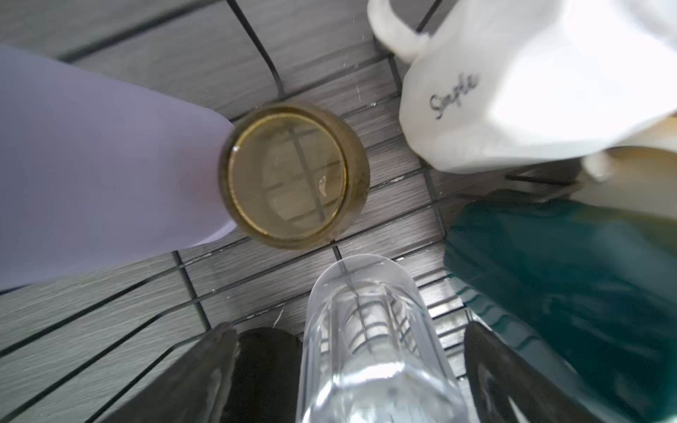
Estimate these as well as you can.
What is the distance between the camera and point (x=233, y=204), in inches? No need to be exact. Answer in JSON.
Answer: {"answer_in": 3}
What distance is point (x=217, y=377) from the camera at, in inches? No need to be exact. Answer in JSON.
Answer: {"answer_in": 3}
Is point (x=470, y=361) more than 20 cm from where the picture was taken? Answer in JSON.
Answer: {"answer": false}
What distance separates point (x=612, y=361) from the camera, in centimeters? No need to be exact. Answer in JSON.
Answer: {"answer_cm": 7}
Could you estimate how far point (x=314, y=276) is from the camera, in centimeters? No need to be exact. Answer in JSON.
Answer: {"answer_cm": 19}
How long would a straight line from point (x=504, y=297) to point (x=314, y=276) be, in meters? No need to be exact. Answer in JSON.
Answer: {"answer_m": 0.13}
